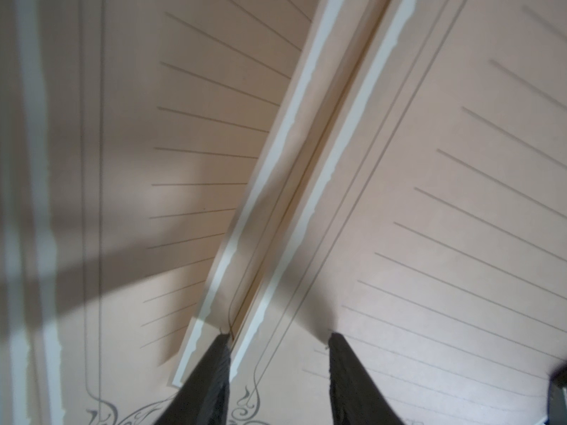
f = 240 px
Please identify which of pixel (538, 216) and pixel (155, 393) is nearest the camera. Tell me briefly.
That's pixel (538, 216).
What distance separates pixel (492, 90) from the camera? Tell me briefly.
2.7 inches or so.
camera to pixel (517, 68) distance pls
Tell me briefly.
I'd say 2.6 inches.
